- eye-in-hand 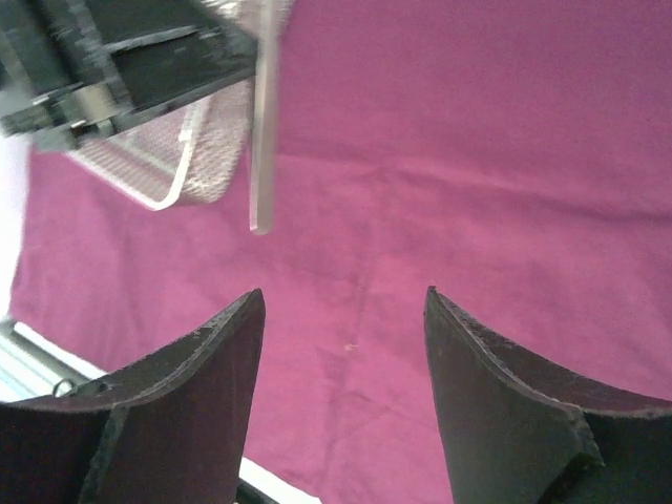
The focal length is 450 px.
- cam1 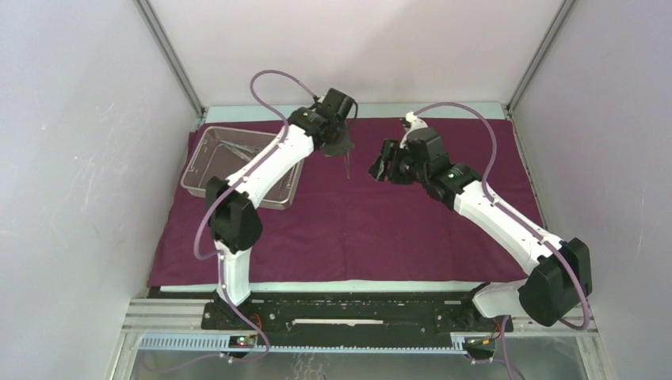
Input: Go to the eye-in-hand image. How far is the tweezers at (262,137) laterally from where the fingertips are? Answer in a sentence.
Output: Relative to the jaws, the side-to-side position of the tweezers at (262,137) is 0.037 m to the left.
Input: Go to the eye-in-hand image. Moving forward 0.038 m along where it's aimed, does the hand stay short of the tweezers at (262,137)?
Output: Yes
